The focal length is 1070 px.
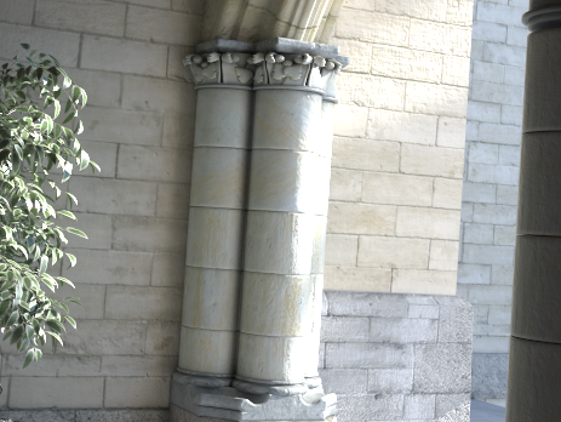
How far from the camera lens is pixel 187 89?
4211mm

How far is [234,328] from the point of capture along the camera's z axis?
408 cm

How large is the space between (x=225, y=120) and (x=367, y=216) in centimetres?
88

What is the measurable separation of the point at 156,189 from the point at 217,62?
0.55 m

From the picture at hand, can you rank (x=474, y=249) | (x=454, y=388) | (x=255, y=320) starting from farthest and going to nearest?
(x=474, y=249)
(x=454, y=388)
(x=255, y=320)

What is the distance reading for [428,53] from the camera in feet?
15.6

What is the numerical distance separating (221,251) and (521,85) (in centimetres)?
403

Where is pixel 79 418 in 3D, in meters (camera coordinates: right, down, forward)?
(-0.76, 0.78, 4.01)

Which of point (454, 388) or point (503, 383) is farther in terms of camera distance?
point (503, 383)

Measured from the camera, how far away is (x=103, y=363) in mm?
4068

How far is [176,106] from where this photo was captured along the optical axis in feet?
13.7

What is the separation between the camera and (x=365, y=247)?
15.1ft

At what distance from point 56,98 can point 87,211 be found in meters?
0.52

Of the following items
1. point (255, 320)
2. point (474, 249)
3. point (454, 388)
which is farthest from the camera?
point (474, 249)

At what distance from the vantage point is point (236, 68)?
4.06 metres

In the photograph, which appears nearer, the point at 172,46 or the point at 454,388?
the point at 172,46

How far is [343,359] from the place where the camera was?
4533 millimetres

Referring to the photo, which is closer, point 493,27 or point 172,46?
point 172,46

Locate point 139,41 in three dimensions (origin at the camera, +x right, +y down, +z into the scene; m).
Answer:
(-0.54, -0.65, 4.11)

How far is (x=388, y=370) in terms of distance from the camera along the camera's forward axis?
464 centimetres

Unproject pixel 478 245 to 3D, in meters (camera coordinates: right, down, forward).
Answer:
(1.32, 0.23, 7.32)

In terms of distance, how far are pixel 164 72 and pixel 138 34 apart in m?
0.18

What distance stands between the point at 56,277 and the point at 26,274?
0.26 m
